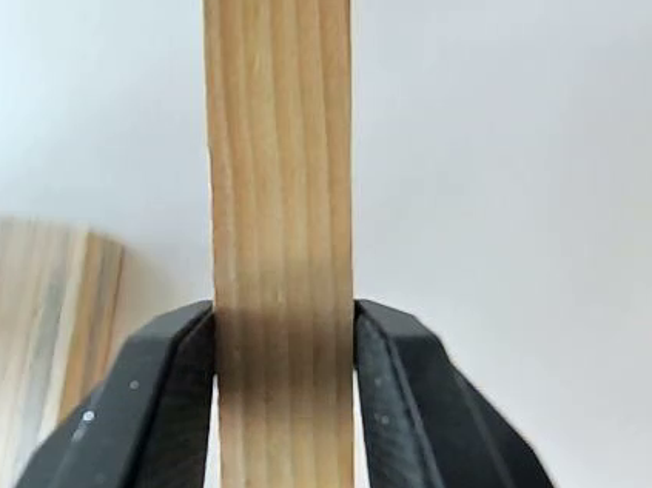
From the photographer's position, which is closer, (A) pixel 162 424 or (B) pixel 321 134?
(A) pixel 162 424

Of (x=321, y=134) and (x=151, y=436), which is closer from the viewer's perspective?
(x=151, y=436)

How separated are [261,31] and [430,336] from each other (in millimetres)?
68

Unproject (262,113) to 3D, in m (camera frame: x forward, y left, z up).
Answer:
(0.097, 0.013, 0.026)

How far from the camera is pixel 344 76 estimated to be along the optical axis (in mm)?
99

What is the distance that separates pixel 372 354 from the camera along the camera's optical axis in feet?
0.272

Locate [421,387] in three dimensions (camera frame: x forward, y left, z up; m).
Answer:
(0.065, -0.013, -0.020)

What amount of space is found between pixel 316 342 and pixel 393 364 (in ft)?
0.092

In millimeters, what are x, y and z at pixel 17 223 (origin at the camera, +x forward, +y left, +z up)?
(145, 98, 6)

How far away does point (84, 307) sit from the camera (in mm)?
140

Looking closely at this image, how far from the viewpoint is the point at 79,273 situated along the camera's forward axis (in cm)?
14.1

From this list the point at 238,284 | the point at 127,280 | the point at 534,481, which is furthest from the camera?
the point at 127,280

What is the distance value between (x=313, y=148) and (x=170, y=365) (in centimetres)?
5.2

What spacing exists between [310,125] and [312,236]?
22 millimetres

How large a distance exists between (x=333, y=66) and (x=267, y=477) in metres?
0.087

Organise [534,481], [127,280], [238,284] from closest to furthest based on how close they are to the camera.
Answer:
[534,481] < [238,284] < [127,280]

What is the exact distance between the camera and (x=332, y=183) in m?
0.097

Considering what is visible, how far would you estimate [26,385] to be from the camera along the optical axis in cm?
13.0

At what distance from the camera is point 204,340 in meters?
0.085

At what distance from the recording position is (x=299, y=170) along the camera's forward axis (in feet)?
0.317

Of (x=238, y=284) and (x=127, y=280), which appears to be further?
(x=127, y=280)

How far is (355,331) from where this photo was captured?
96mm
